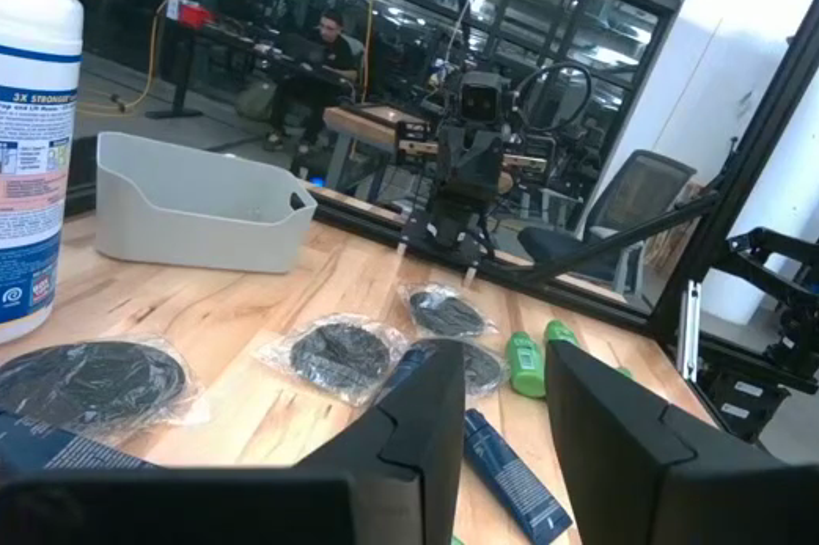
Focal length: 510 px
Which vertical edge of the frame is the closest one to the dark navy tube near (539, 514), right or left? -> right
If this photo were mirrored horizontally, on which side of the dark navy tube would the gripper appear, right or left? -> right
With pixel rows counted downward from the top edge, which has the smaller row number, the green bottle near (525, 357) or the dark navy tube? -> the green bottle
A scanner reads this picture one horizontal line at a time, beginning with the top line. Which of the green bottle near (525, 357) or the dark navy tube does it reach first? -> the green bottle
